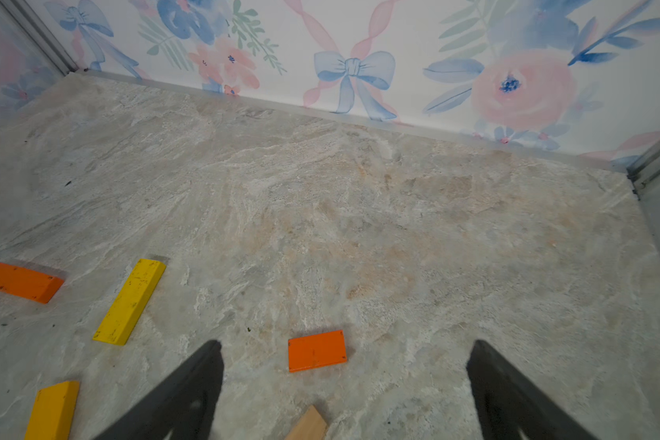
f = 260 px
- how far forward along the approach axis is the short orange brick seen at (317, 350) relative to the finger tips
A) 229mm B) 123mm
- B) 123mm
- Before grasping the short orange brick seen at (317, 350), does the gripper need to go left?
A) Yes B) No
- A) Yes
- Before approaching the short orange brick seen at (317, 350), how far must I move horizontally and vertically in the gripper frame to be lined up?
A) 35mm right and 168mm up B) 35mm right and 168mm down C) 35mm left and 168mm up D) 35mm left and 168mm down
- D) 35mm left and 168mm down
